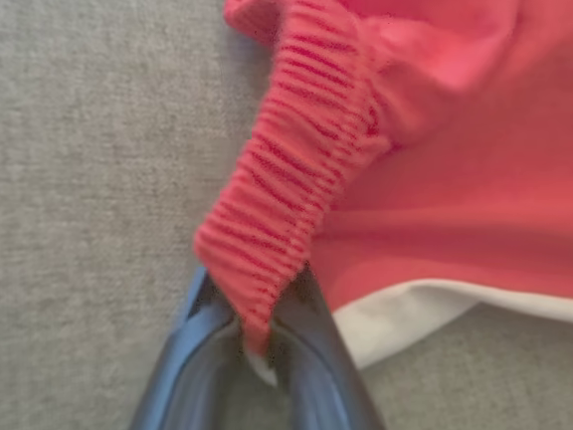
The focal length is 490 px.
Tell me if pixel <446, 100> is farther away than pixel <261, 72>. no
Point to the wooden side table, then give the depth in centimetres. This photo doesn't show any wooden side table.
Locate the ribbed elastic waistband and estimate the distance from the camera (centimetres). <291, 159>, 9 cm
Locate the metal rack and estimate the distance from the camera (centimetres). I can't find the metal rack in this picture.
